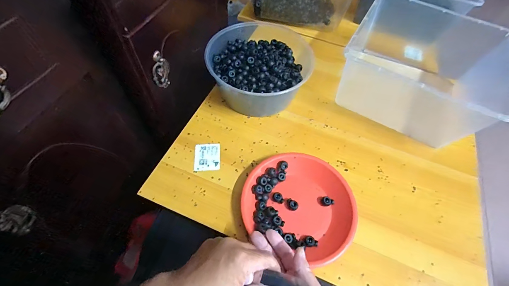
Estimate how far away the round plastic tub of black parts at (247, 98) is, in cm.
55.7
